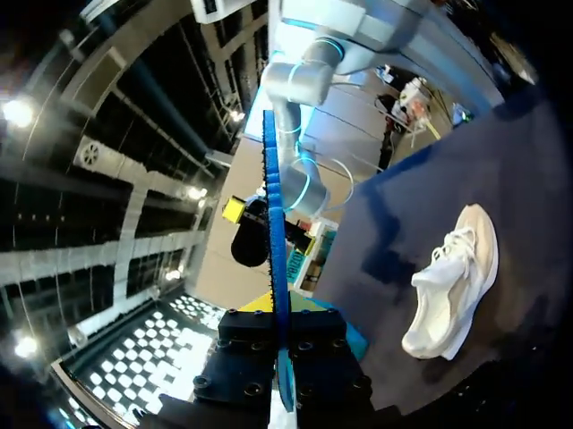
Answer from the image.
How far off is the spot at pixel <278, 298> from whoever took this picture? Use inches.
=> Approximately 3.2 inches
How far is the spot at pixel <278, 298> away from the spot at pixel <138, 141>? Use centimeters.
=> Approximately 525.6 centimeters
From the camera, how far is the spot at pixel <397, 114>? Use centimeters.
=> Approximately 192.5 centimeters
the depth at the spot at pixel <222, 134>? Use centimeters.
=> Approximately 633.3 centimeters
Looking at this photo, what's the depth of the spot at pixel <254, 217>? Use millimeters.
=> Approximately 300 millimeters
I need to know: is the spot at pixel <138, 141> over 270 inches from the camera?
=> Nope
